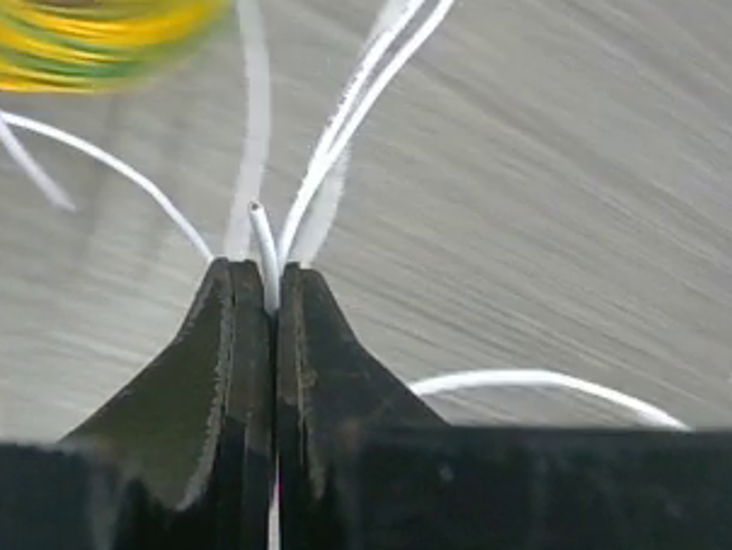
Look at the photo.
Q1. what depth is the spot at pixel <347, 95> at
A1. 25.5 centimeters.

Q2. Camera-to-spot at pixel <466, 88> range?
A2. 27.9 centimeters.

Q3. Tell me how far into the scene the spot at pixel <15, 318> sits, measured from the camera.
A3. 22.7 centimeters.

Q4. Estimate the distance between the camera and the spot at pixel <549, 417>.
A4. 32.6 centimeters.

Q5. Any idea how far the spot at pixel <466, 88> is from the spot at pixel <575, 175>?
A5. 5.2 centimeters.

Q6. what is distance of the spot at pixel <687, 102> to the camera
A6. 32.6 centimeters.

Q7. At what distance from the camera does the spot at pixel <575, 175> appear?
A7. 30.8 centimeters.

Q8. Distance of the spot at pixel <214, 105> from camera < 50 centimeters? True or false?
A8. True.

